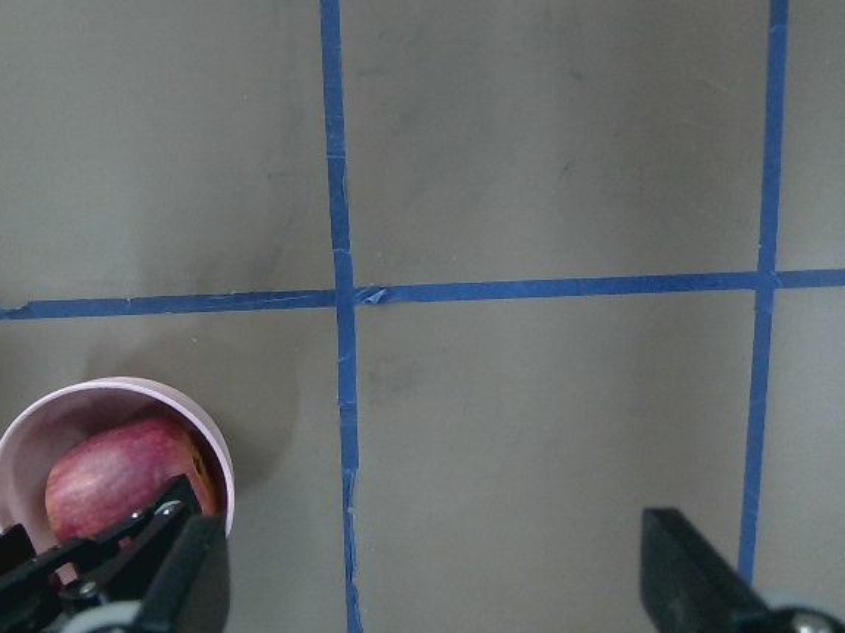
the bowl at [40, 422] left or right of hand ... Left.
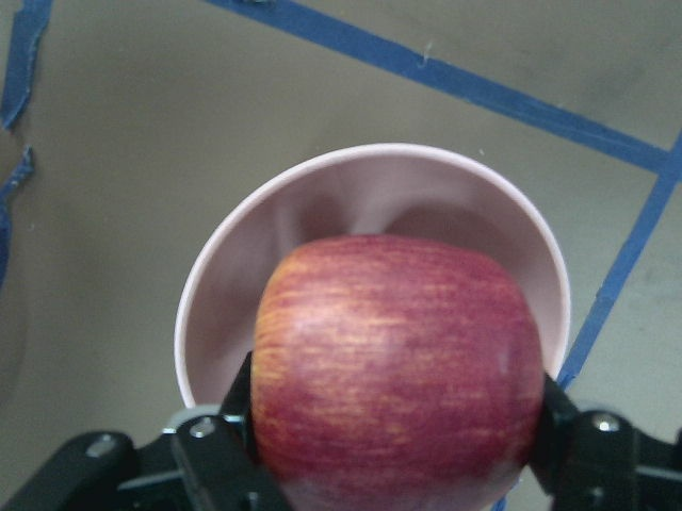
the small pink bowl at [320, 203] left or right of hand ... Left.
